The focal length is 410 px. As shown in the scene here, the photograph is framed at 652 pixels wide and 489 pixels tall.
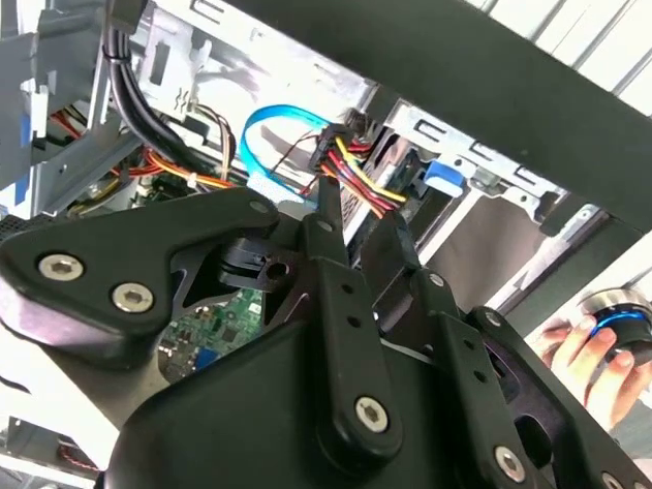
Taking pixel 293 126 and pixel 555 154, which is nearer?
pixel 555 154

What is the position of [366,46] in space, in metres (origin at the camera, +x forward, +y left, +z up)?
(0.138, -0.014, 0.067)

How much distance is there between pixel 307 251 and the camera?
0.348ft

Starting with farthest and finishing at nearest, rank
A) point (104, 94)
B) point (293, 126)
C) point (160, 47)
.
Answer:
point (293, 126), point (160, 47), point (104, 94)

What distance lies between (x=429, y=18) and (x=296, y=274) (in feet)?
0.308

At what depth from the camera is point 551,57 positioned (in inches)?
5.33

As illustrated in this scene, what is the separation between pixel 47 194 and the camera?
0.209 meters

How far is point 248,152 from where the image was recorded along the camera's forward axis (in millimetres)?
173

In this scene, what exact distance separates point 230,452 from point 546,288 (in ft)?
0.581

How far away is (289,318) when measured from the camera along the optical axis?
9.7cm

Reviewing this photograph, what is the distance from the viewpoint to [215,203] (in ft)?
0.341

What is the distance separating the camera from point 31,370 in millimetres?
68

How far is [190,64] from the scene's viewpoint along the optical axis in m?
0.254

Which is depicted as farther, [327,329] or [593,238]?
[593,238]

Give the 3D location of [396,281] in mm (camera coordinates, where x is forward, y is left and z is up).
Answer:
(134, -23, -12)

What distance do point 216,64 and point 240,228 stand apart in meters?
0.254

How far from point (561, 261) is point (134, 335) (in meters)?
0.181

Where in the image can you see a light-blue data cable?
(246, 144)
